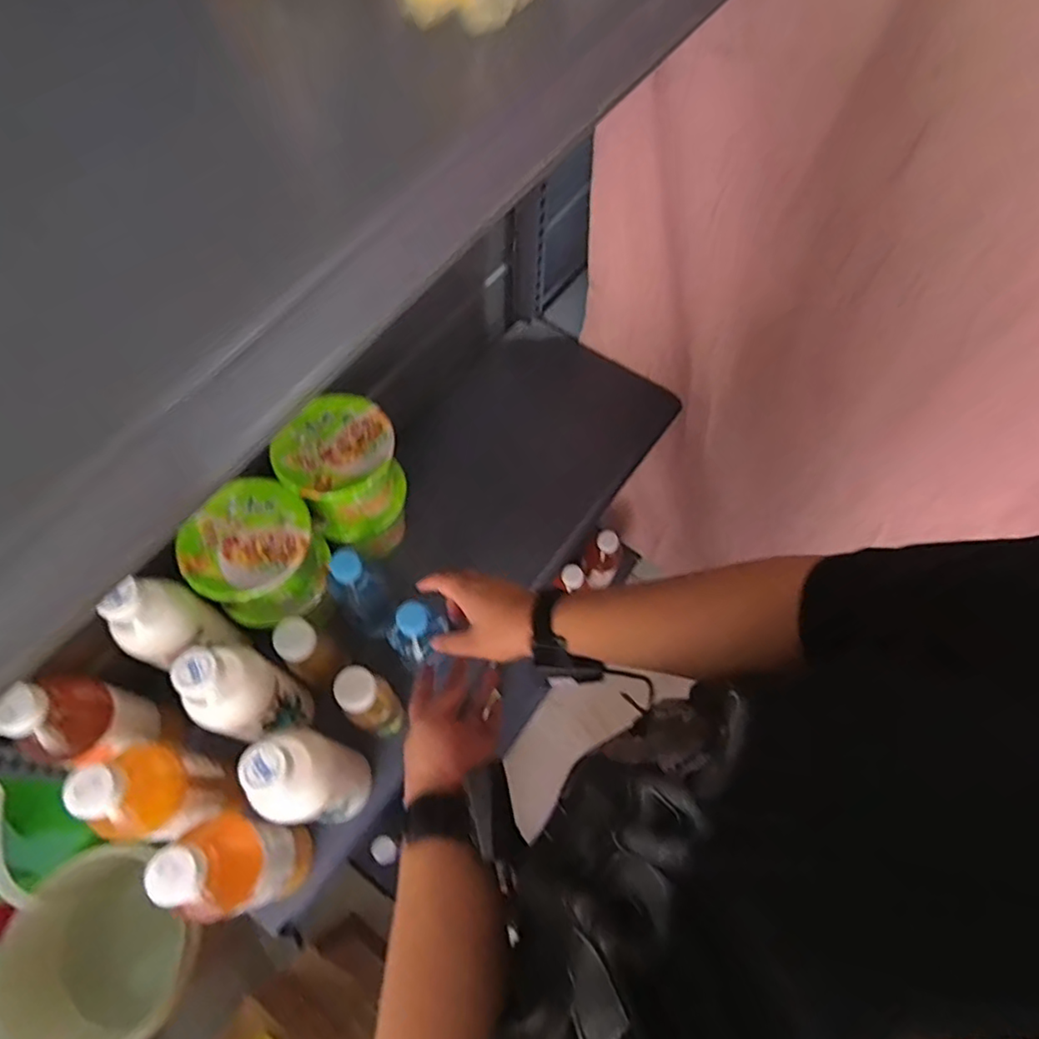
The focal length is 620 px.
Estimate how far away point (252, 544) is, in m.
0.651
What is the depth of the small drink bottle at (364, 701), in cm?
70.6
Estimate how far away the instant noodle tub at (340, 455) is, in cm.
74.7
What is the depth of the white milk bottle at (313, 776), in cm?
62.5
